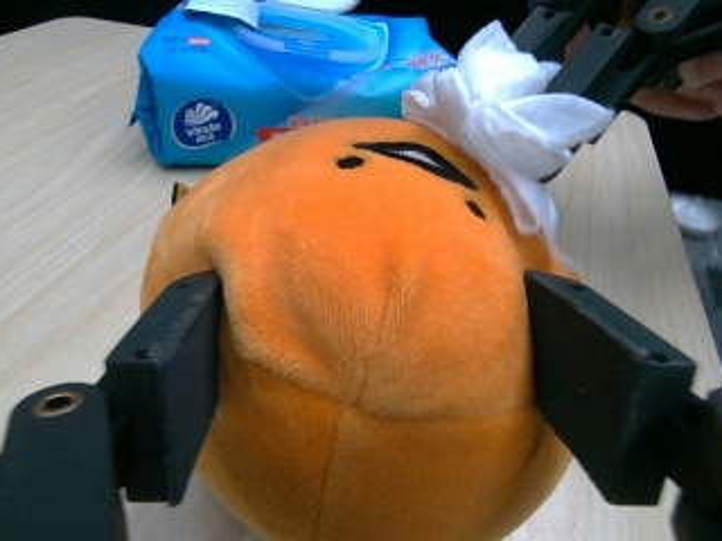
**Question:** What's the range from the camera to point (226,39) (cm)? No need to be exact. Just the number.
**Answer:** 27

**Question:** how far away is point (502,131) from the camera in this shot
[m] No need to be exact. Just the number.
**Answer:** 0.11

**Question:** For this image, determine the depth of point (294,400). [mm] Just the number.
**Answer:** 78

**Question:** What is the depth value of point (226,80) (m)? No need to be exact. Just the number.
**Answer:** 0.27

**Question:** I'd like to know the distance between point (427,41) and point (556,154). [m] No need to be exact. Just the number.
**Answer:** 0.26

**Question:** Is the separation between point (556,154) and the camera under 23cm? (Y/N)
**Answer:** Y.

